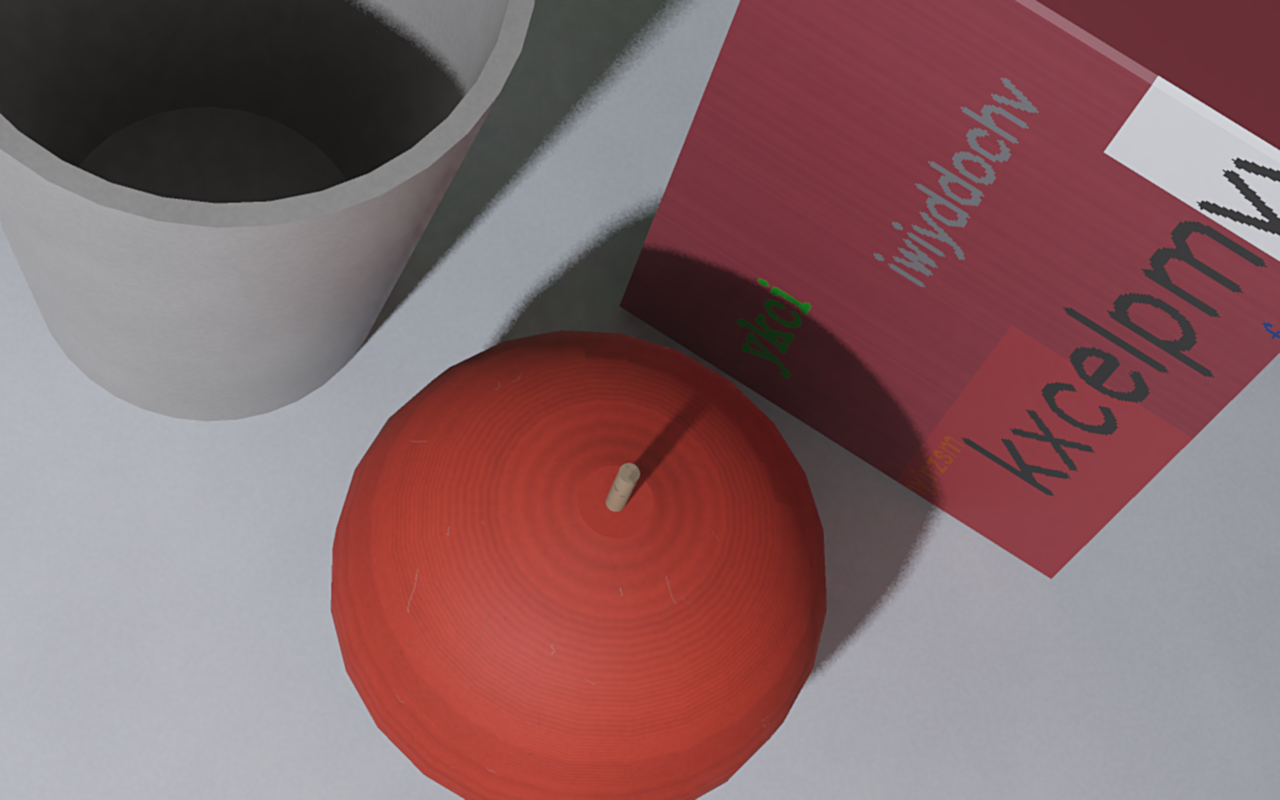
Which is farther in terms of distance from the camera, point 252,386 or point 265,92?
point 265,92

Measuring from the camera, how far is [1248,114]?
0.281 m

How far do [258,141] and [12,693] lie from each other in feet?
0.296

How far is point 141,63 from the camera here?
37.6 centimetres

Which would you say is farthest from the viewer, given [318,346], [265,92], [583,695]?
[265,92]

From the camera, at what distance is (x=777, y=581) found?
1.065 feet

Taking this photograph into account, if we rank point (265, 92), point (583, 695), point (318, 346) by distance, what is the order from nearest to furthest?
point (583, 695), point (318, 346), point (265, 92)

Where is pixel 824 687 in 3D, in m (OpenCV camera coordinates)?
(0.027, 0.042, 0.377)

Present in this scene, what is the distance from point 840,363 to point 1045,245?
5.8cm

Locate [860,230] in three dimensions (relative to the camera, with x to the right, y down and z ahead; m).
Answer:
(0.029, -0.022, 0.338)

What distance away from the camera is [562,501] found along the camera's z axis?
0.316m

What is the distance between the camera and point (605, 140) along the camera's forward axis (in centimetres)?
40.4

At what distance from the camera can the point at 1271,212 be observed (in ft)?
0.944

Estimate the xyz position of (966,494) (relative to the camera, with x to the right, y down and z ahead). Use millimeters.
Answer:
(48, 14, 381)

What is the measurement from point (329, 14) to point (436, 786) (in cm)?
10.9

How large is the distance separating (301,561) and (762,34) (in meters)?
0.108

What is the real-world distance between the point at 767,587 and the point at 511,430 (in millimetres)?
37

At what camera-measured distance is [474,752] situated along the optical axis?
0.322 m

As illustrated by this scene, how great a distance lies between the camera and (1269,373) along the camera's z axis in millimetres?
408

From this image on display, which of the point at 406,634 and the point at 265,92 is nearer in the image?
the point at 406,634

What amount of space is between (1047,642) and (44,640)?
145 millimetres

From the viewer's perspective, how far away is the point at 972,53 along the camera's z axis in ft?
0.964
